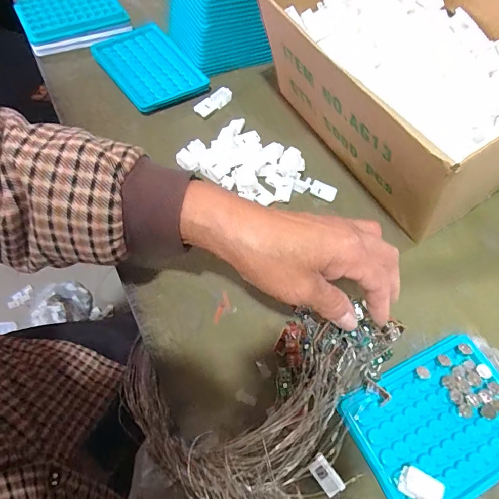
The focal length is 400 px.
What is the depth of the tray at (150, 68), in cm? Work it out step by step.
Edge pixels: (90, 47), (209, 89)
Physical size ≈ 15.7 cm
Size in pixels = √((209 − 90)² + (89 − 47)²) = 126 px
Depth = focal length × physical size / size in pixels = 400 × 15.7 / 126 = 49.8 cm
